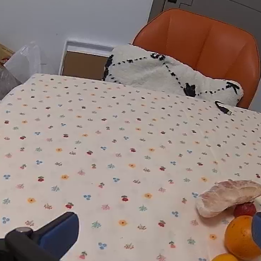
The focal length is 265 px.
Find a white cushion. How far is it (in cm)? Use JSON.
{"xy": [169, 76], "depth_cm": 83.1}
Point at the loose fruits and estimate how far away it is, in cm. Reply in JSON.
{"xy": [240, 238], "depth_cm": 21.4}
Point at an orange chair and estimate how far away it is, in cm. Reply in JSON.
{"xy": [201, 46], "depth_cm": 92.4}
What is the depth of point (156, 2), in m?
1.421
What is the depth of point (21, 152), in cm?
26.6
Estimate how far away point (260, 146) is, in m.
0.434
